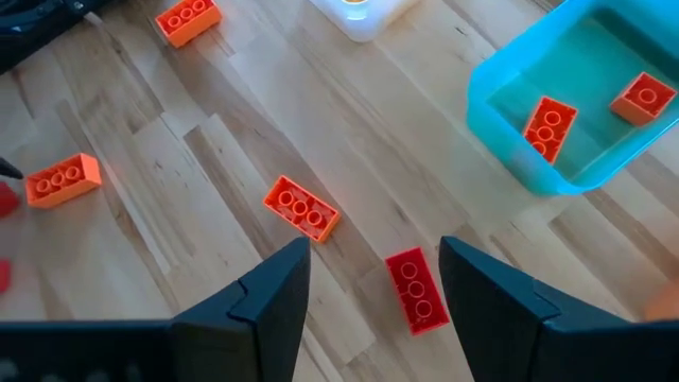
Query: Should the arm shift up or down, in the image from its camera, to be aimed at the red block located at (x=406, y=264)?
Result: down
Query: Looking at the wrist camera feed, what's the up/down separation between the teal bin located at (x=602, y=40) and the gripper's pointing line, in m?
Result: up by 0.077
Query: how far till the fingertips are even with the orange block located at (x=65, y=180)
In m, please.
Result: 0.233
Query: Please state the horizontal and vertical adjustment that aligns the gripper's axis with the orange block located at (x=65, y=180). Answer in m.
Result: left by 0.299 and down by 0.056
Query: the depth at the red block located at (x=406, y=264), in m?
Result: 0.289
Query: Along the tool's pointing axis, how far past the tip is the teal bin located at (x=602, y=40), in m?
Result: 0.271
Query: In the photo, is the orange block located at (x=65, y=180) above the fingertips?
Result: Yes
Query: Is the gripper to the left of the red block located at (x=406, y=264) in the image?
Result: Yes
